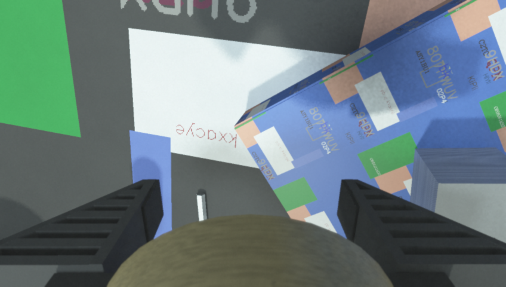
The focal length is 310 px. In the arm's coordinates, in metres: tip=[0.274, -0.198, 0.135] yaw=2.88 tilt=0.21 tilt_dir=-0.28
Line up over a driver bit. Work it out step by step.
Driver bit: pixel (201, 205)
Going straight down, the gripper lands at: (273, 138)
Error right in the image ~ -0.055 m
Error up in the image ~ -0.068 m
Image right, in the arm's axes = (cos(yaw), sin(yaw)) = (cos(2.88), sin(2.88)) = (-0.966, 0.259)
Image up, in the arm's axes = (-sin(yaw), cos(yaw)) = (-0.259, -0.966)
Move = error right * image right + error up * image up = -0.055 * (-0.966, 0.259) + (-0.068) * (-0.259, -0.966) = (0.071, 0.051) m
New position = tip + move = (0.274, -0.198) + (0.071, 0.051) = (0.345, -0.147) m
Length of the move = sqrt(0.071**2 + 0.051**2) = 0.087 m
Lined up before moving (within 0.02 m)? 0.087 >= 0.02, so no
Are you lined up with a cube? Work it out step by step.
Cube: pixel (463, 186)
Going straight down, the gripper lands at: (273, 138)
Error right in the image ~ 0.081 m
Error up in the image ~ 0.001 m
Image right, in the arm's axes = (cos(yaw), sin(yaw)) = (cos(2.88), sin(2.88)) = (-0.966, 0.259)
Image up, in the arm's axes = (-sin(yaw), cos(yaw)) = (-0.259, -0.966)
Move = error right * image right + error up * image up = 0.081 * (-0.966, 0.259) + 0.001 * (-0.259, -0.966) = (-0.079, 0.020) m
New position = tip + move = (0.274, -0.198) + (-0.079, 0.020) = (0.195, -0.178) m
Length of the move = sqrt((-0.079)**2 + 0.020**2) = 0.081 m
Lined up (within 0.02 m)? 0.081 >= 0.02, so no
